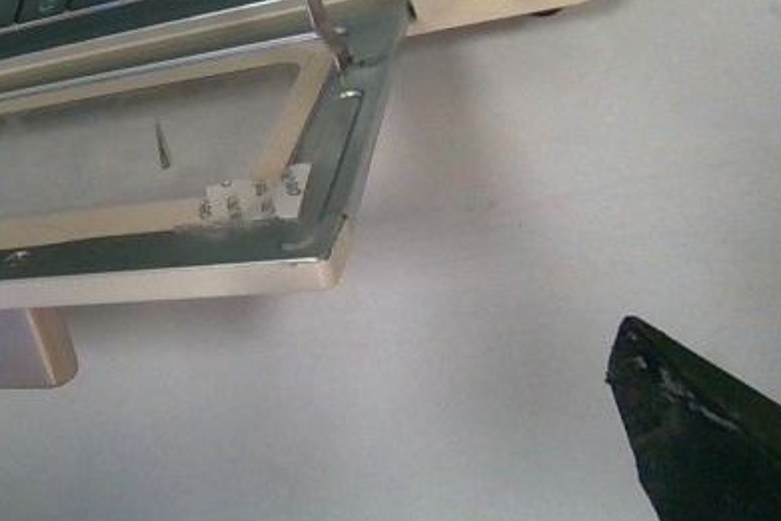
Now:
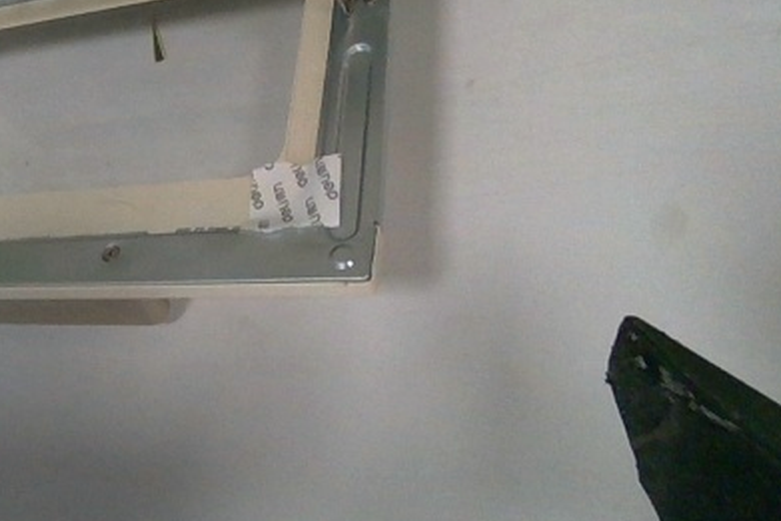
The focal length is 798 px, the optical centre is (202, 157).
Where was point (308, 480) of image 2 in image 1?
out of view
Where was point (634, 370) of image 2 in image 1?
on the gripper
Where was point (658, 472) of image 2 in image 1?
on the gripper
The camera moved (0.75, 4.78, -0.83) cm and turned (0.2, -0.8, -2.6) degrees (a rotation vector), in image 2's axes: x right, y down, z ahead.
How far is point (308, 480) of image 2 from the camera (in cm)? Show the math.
Same point in image 1: out of view, so can't triangulate
Depth ≈ 22.5 cm
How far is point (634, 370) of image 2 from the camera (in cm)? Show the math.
Same point in image 1: it moves with the camera, so can't triangulate
Depth ≈ 9.4 cm
